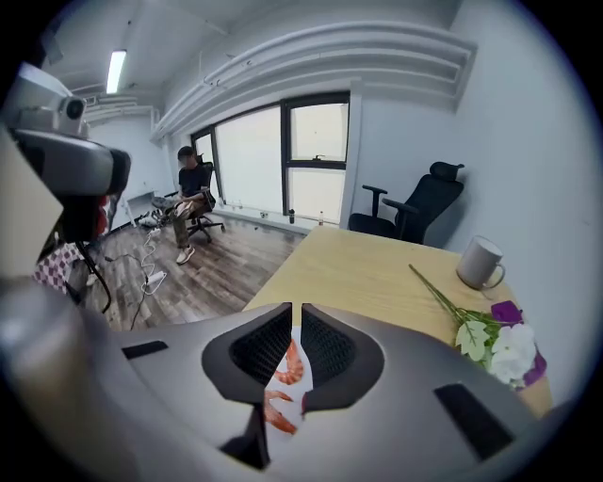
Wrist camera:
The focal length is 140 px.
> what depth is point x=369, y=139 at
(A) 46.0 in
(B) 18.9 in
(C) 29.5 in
(A)
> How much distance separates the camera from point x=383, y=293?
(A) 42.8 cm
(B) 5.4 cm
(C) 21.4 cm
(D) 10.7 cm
(C)
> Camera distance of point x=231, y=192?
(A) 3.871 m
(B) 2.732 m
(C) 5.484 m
(B)
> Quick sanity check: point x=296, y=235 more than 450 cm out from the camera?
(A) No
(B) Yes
(A)
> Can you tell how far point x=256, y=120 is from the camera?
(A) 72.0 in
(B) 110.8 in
(A)
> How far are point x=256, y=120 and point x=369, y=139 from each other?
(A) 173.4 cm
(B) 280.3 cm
(A)
